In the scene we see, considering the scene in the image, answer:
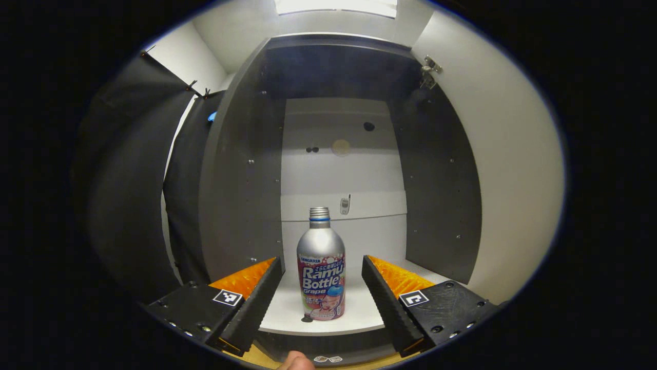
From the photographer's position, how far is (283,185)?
1.343ft

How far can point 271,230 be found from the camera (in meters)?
0.306

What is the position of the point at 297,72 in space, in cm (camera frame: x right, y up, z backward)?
(-7.7, 33.4, -32.0)

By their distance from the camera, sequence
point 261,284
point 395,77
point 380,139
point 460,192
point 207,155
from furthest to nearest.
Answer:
point 380,139, point 395,77, point 460,192, point 207,155, point 261,284

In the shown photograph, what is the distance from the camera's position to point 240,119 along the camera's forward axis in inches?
7.25

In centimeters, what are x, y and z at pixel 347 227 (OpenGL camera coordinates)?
(5.2, -11.7, -40.4)

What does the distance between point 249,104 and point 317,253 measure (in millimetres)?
253

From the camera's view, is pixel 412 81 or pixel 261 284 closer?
pixel 261 284

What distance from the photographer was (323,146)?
438mm

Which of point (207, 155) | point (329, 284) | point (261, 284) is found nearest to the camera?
point (261, 284)

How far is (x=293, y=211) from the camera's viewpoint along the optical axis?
395 mm

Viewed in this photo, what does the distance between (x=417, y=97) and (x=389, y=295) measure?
1.395ft

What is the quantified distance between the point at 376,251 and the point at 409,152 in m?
0.314

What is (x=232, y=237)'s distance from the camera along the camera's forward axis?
16.0cm

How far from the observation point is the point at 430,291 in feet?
0.215

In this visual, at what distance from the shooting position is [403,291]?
0.267ft

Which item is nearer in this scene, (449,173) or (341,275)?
(341,275)

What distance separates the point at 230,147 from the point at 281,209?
0.258 meters

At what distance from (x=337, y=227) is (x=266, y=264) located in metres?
0.285

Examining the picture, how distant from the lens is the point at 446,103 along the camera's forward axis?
206 millimetres

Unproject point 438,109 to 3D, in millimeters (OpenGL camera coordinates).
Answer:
(219, 174, -236)

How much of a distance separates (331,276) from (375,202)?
0.289 metres

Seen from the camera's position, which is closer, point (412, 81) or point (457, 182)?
point (457, 182)
